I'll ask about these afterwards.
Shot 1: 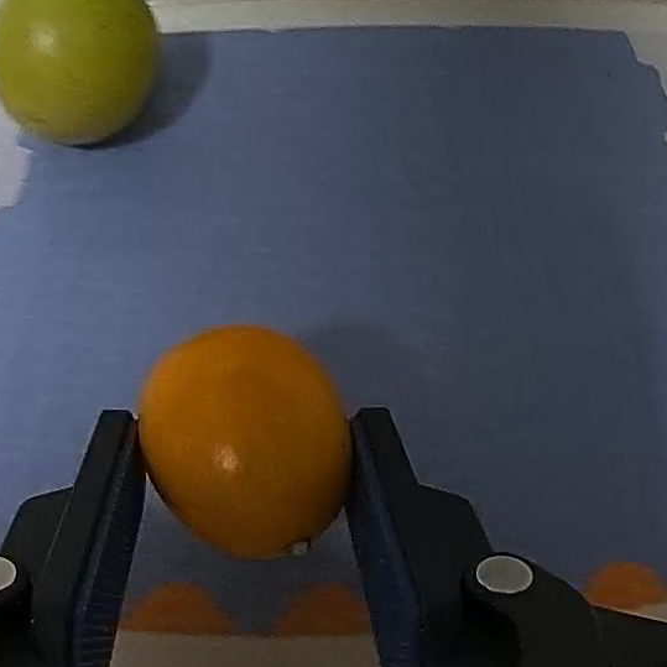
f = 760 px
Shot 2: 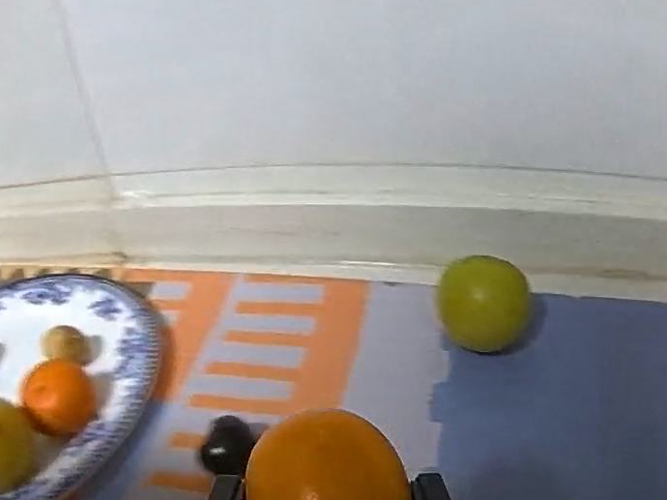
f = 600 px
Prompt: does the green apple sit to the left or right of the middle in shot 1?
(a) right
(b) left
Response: b

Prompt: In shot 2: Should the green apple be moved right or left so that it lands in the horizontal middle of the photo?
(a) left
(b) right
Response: a

